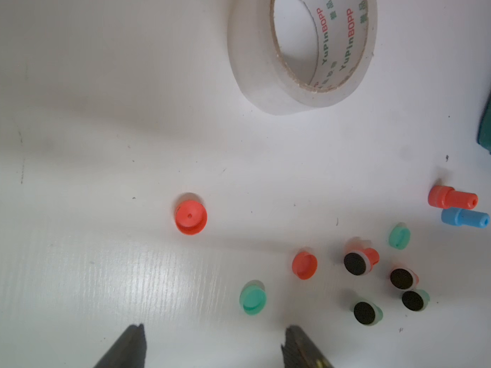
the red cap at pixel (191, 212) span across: 2.6 centimetres
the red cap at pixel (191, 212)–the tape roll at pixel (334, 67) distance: 15.7 centimetres
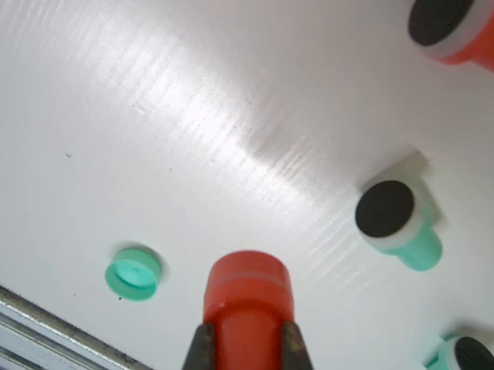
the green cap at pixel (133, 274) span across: 2.6 centimetres
